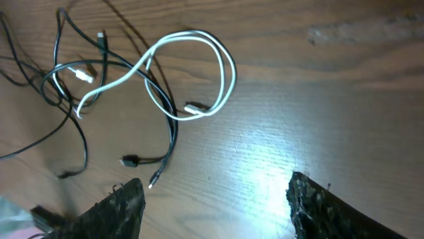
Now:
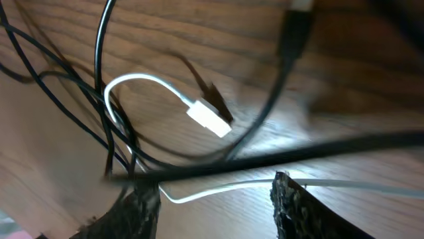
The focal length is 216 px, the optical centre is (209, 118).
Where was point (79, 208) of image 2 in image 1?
[56, 163]
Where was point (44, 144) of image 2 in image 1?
[35, 124]
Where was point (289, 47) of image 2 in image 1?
[105, 49]
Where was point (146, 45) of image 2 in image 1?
[70, 56]
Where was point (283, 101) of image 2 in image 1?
[109, 68]
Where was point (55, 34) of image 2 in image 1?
[37, 58]
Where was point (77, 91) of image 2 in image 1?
[48, 85]
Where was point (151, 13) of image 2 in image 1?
[69, 44]
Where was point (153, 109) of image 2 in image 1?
[77, 84]
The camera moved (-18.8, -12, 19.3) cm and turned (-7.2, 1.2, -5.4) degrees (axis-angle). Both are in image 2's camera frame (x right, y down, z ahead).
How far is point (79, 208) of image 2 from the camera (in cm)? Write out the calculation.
Match in image 1: (56, 163)
Lens distortion: small
With the camera's turn undone = (56, 163) rotated by (7.2, -1.2, 5.4) degrees = (49, 121)
Disparity in y = 121 − 208 = -87 px
Pixels from centre = 121 − 118 = 3 px
Depth = (focal length × move down − pixels from centre × move ahead) ÷ disparity = (216 × (-12) − 3 × 19.3) ÷ (-87) = (-2592 − 57.9) ÷ (-87) = -2649.9 ÷ (-87) = 30.5 cm
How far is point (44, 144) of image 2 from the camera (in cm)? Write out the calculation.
Match in image 1: (35, 124)
Lens distortion: small
With the camera's turn undone = (35, 124) rotated by (7.2, -1.2, 5.4) degrees = (27, 80)
Disparity in y = 80 − 144 = -64 px
Pixels from centre = 80 − 118 = -38 px
Depth = (focal length × move down − pixels from centre × move ahead) ÷ disparity = (216 × (-12) − (-38) × 19.3) ÷ (-64) = (-2592 − (-733.4)) ÷ (-64) = -1858.6 ÷ (-64) = 29.0 cm
